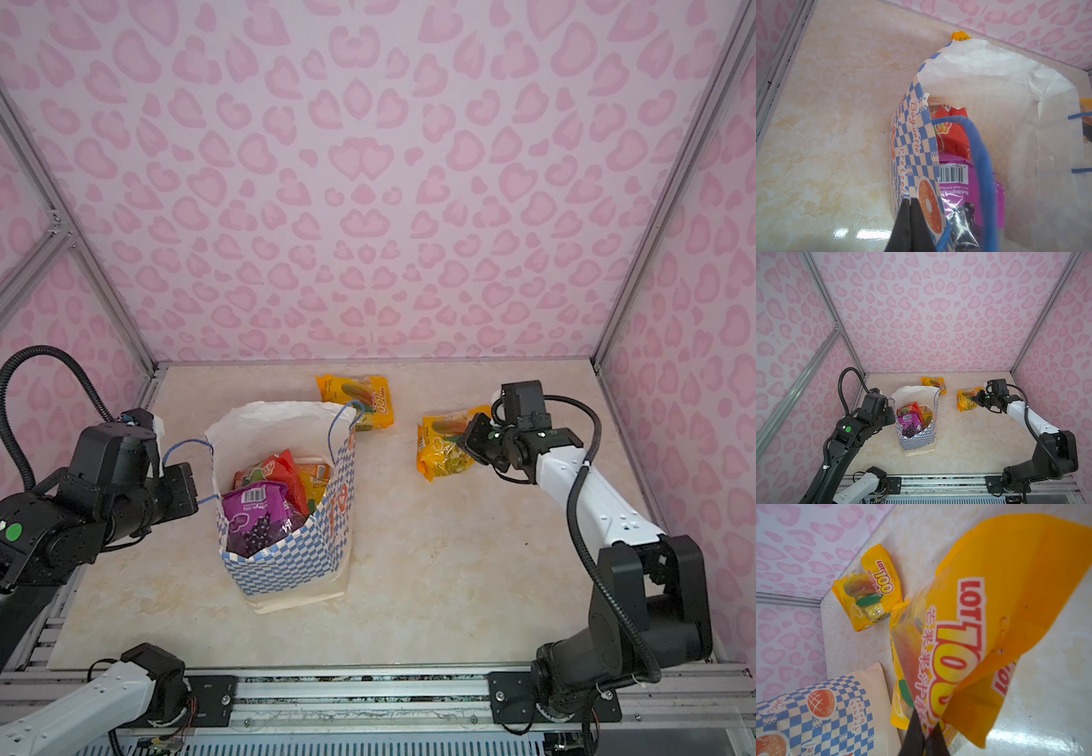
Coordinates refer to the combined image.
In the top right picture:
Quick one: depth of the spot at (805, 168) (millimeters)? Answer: approx. 299 millimeters
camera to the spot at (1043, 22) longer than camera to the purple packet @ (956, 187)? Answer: yes
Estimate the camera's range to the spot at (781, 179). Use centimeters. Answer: approx. 28.0 centimeters
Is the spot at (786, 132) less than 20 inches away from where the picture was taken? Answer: yes
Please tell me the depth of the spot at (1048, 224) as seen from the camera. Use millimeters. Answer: approx. 192 millimeters
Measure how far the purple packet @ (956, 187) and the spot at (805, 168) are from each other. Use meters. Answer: approx. 0.335 meters
